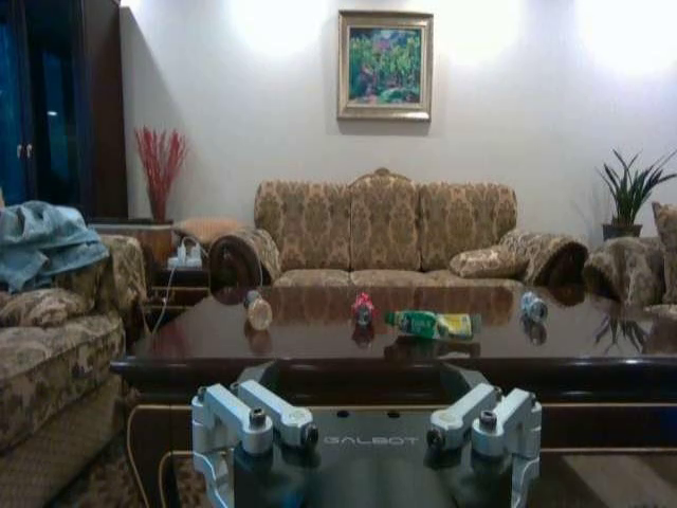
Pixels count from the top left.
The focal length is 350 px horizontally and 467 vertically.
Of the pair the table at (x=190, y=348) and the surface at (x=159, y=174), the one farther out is the surface at (x=159, y=174).
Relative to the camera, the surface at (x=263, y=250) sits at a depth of 222 cm.
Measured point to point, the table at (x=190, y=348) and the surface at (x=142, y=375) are 12 cm apart.
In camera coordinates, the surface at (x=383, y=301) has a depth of 135 cm.
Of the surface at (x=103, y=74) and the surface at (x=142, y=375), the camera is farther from the surface at (x=103, y=74).
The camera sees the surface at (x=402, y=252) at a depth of 259 cm.
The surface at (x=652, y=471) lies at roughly 135 cm from the camera.
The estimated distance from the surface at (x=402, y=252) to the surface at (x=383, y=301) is 128 cm.
